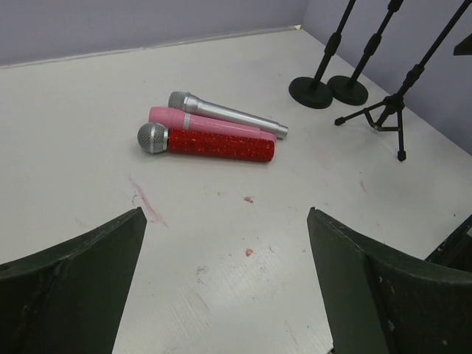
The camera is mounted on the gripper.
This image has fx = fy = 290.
**Question:** How far laterally do the gripper fingers have to travel to be aligned with the silver-grey microphone at (184, 101)?
**Answer:** 9.1 cm to the left

**Question:** How far to go forward till I'm level with the pink microphone at (174, 118)?
**Answer:** about 32.4 cm

**Question:** How far the fingers are from the red microphone at (156, 139)?
**Answer:** about 34.7 cm

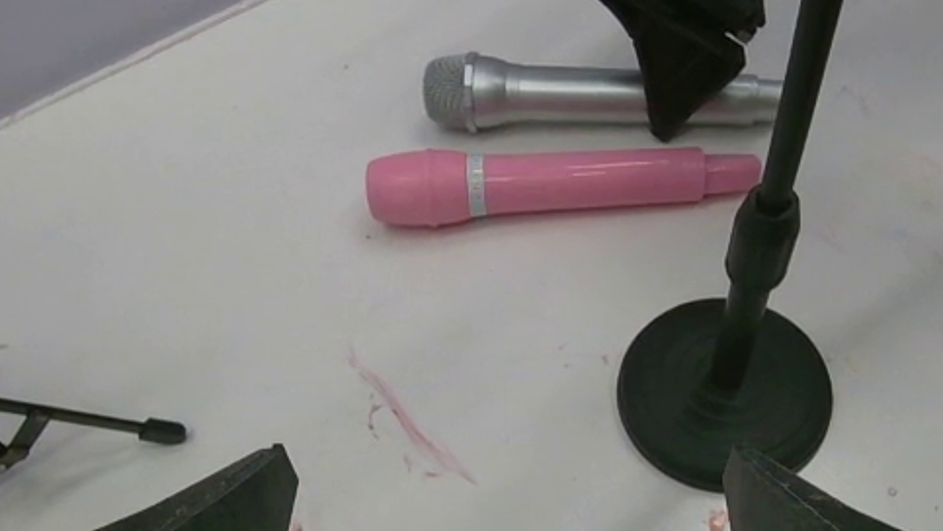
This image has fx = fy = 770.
**Question:** How far laterally do the gripper fingers have to travel to be aligned with the pink microphone?
**Answer:** 6.0 cm to the left

**Question:** How far to go forward till I'm level with the pink microphone?
**Answer:** about 29.9 cm

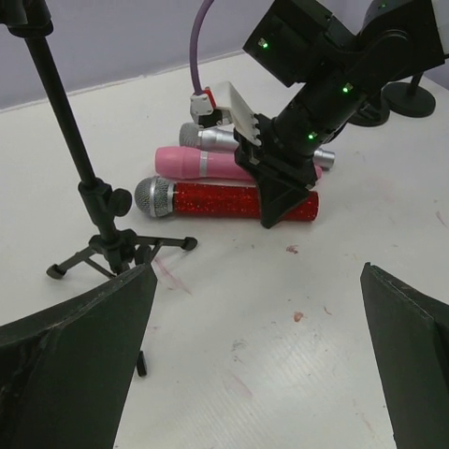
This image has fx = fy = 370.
**Question:** How far laterally do the gripper fingers have to travel to be aligned with the silver microphone at (212, 139)?
**Answer:** 8.1 cm to the left

**Question:** How far to go forward till I'm level with the silver microphone at (212, 139)?
**Answer:** about 36.1 cm

